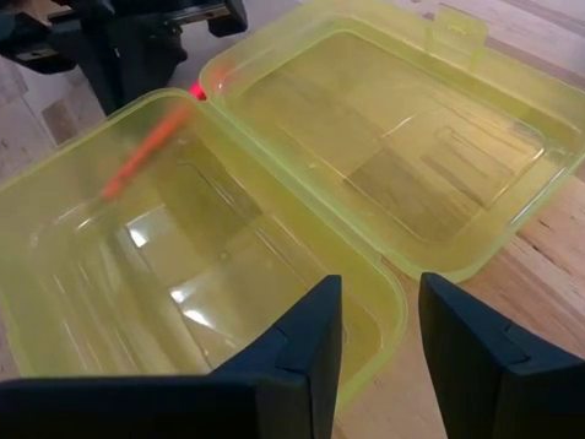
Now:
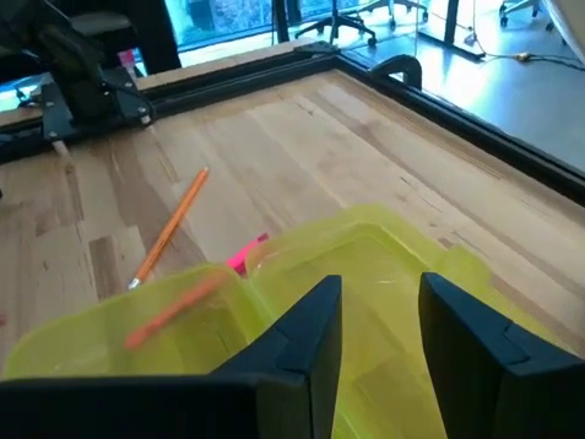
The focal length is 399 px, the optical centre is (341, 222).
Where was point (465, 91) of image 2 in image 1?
out of view
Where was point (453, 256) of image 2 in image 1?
[441, 28]
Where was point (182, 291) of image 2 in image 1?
[142, 129]
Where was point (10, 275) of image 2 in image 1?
out of view
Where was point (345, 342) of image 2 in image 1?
[329, 145]
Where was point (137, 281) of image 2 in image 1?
hidden
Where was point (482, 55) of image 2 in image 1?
out of view
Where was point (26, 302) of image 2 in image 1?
out of view
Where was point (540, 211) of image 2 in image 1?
out of view
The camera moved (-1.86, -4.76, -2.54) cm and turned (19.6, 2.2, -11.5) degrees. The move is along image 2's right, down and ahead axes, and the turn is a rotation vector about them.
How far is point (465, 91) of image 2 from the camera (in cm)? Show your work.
Match in image 1: out of view, so can't triangulate
Estimated depth ≈ 261.2 cm
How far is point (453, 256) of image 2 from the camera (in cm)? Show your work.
Match in image 1: (441, 28)
Lens distortion: small
With the camera's turn undone = (441, 28) rotated by (-19.6, -2.2, 11.5) degrees = (437, 197)
Shift in y = 197 − 256 = -59 px
Pixels from centre = 197 − 222 = -25 px
Depth = (focal length × move down − pixels from centre × move ahead) ÷ shift = (399 × (-4.76) − (-25) × (-2.54)) ÷ (-59) = (-1899.24 − 63.5) ÷ (-59) = -1962.74 ÷ (-59) = 33.3 cm
